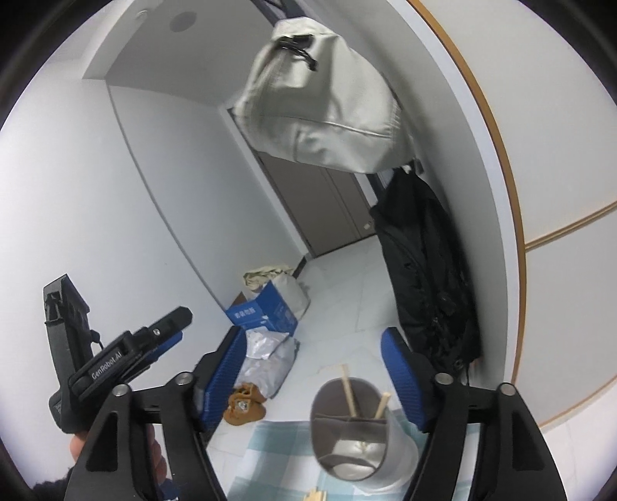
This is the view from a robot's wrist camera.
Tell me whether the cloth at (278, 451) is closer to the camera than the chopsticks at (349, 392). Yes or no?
no
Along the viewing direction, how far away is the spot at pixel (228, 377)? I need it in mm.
91 mm
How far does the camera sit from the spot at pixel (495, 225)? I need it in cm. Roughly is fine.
16 cm
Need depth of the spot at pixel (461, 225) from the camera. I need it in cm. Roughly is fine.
29 cm
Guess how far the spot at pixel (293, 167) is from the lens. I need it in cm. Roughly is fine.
234 cm
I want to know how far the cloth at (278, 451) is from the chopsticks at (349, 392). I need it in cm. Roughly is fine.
27 cm
